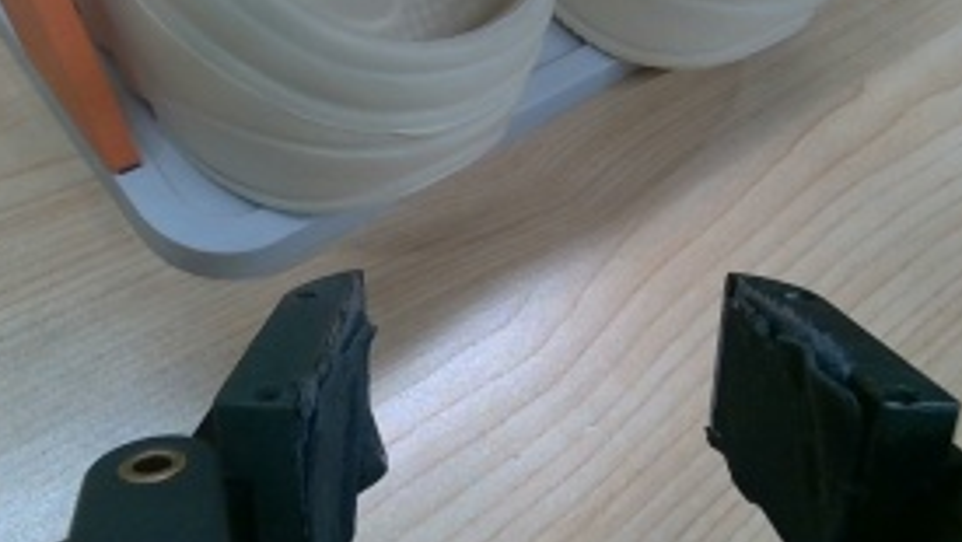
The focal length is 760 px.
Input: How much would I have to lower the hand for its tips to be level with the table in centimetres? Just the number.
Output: 6.2
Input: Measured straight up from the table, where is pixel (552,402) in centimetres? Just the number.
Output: 0.0
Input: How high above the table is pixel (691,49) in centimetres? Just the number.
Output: 2.7
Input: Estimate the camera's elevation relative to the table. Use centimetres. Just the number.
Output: 16.1
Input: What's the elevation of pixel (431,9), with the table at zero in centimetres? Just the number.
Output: 4.3
